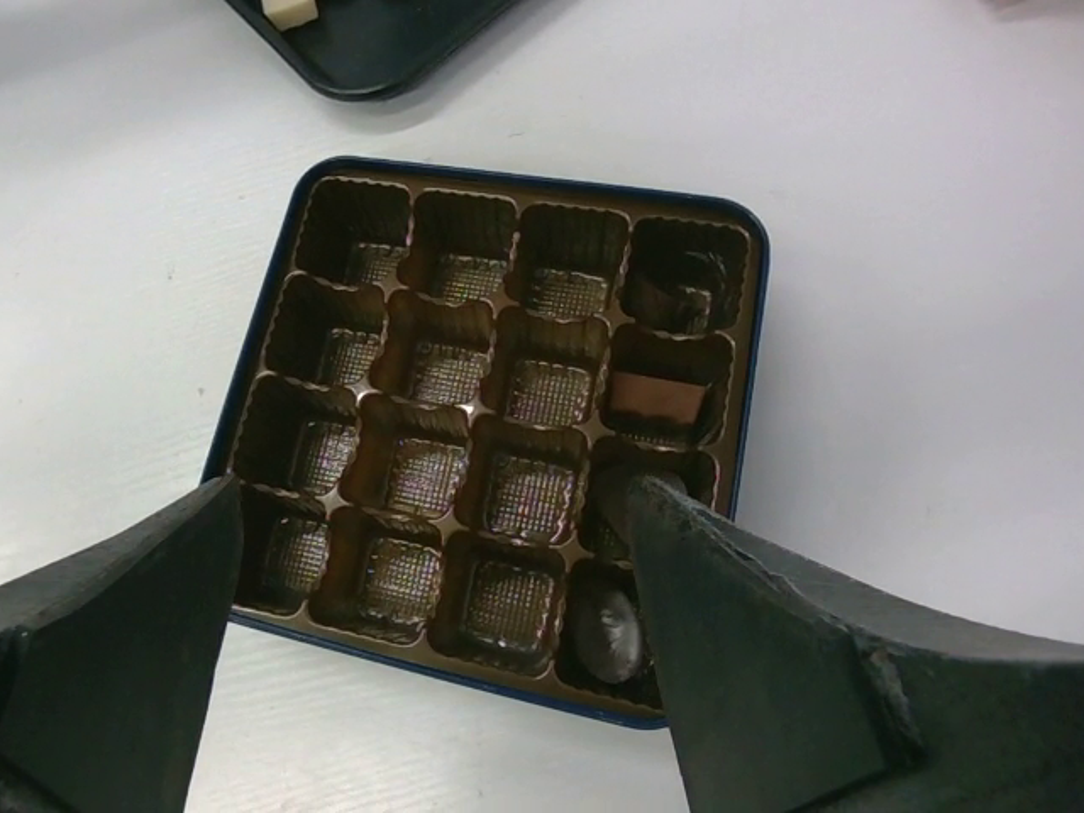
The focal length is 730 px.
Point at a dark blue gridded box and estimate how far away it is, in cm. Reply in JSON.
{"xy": [520, 271], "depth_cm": 30.2}
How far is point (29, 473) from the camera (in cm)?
34.2
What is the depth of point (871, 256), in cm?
30.7
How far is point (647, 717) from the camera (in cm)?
22.2
